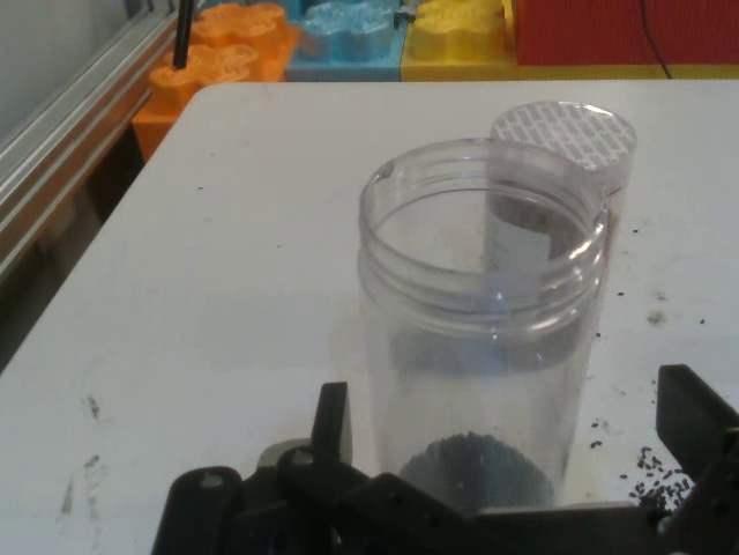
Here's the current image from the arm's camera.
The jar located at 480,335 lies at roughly 6.3 inches from the camera.
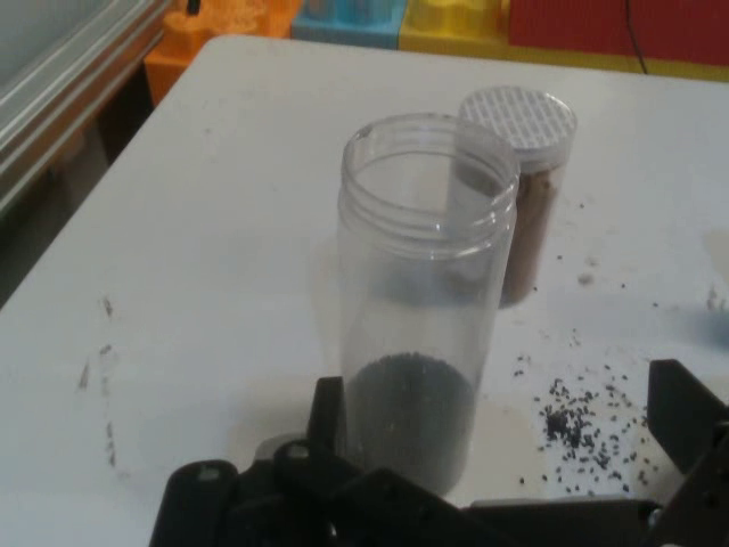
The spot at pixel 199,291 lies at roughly 17.0 inches from the camera.
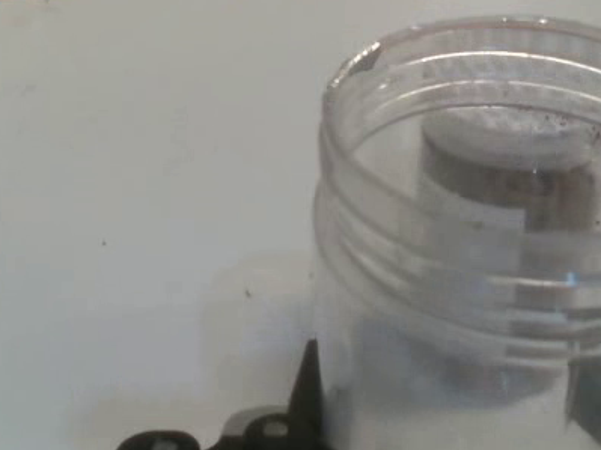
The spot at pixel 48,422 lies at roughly 13.1 inches from the camera.
